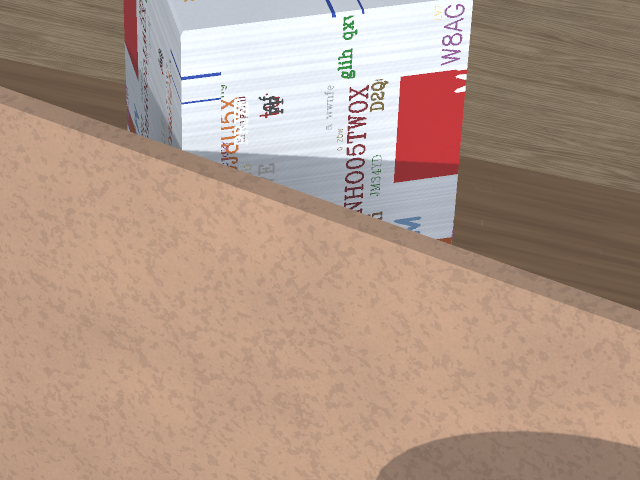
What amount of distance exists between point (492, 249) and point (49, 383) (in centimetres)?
22.5

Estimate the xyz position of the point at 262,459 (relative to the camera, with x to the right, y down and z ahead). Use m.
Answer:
(-0.015, 0.057, 0.560)

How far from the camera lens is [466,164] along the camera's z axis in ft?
2.628

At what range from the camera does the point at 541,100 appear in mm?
2137

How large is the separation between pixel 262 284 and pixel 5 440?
0.404 ft

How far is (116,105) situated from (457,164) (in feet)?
0.991

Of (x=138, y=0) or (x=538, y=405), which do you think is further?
(x=138, y=0)

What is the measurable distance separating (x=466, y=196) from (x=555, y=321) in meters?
0.304

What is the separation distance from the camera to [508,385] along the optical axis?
1.648 feet

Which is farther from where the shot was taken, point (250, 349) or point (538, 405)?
point (250, 349)

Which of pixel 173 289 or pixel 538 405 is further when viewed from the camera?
pixel 173 289

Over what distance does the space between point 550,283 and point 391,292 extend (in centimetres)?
4.0

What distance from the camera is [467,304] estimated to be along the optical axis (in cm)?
49.4

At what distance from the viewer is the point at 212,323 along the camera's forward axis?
540 millimetres

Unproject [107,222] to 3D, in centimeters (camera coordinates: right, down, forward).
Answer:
(-5.3, -0.4, 53.8)

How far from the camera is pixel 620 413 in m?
0.490

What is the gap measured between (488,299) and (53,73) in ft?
1.261

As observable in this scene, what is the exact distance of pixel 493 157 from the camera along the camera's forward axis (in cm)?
206.1

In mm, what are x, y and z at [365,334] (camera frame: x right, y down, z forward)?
(11, 23, 516)

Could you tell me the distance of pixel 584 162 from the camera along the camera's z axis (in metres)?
2.059

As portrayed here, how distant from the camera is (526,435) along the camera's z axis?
1.668 feet
